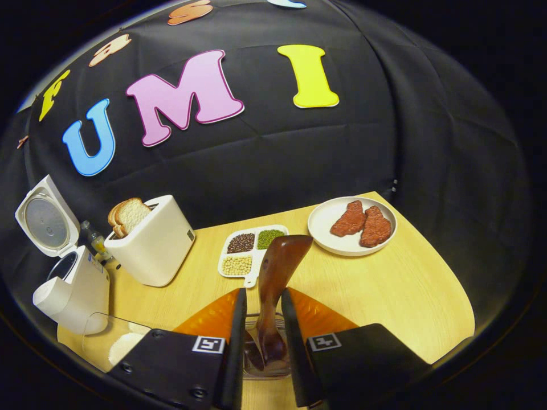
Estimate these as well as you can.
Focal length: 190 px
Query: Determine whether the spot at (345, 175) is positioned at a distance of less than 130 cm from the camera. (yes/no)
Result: yes
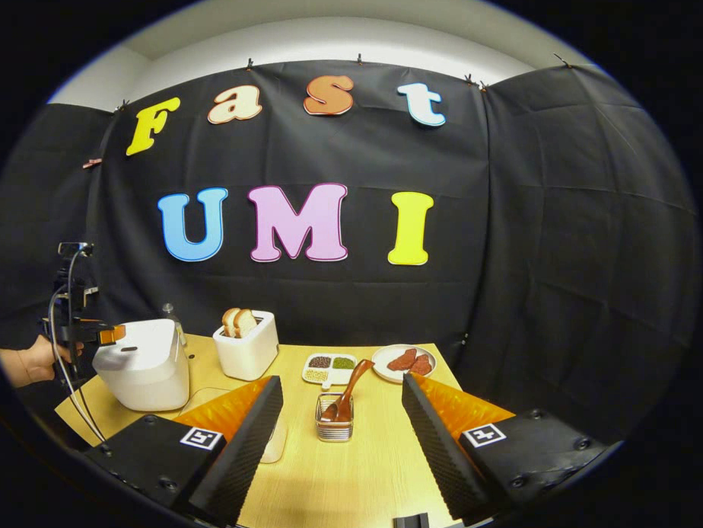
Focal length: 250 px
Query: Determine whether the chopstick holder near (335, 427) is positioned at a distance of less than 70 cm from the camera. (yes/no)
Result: yes
